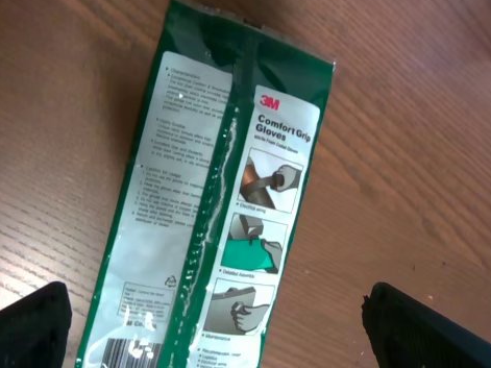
To bring the tool in line with the green glove pack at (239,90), nudge it right.
In the pointing direction, the distance still to close between the jaws and the green glove pack is 174 millimeters.
